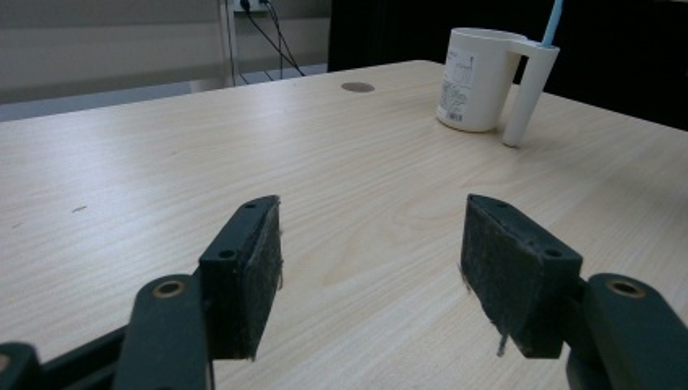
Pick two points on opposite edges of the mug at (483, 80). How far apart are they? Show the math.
True size ≈ 9.6 cm
Opposite edges: (445, 68), (538, 97)
Size in pixels = √((538 - 445)² + (97 - 68)²) = 97 px
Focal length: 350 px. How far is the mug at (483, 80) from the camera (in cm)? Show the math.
Depth = focal length · true size / size in pixels = 350 · 9.6 / 97 = 34.6 cm
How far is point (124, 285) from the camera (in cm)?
18.2
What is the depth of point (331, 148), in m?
0.33
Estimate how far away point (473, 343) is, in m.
0.17
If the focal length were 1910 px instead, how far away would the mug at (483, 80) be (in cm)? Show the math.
Depth = focal length · true size / size in pixels = 1910 · 9.6 / 97 = 189.0 cm
